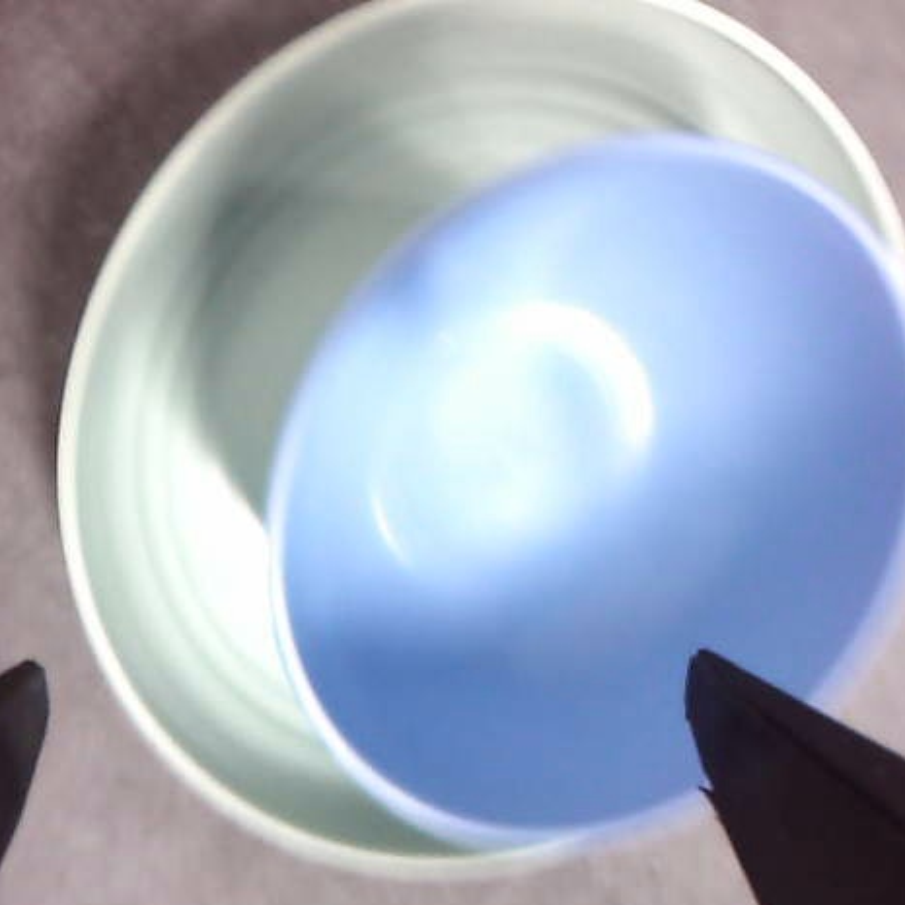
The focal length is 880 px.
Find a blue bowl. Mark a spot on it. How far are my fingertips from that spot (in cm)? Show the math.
Where the fingertips would meet: at (377, 680), depth: about 12.3 cm
Blue bowl: at (617, 429), depth: about 21.6 cm
Forward = object depth - fingertip depth = 21.6 - 12.3 = 9.3 cm
Right of the fingertips: about 5.9 cm
Down from the fingertips: about -3.9 cm
Distance = sqrt(forward^2 + right^2 + down^2) = sqrt(9.3^2 + 5.9^2 + (-3.9)^2) = 11.7 cm
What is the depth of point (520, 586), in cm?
22.1
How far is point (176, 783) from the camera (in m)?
0.219
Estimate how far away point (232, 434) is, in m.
0.193
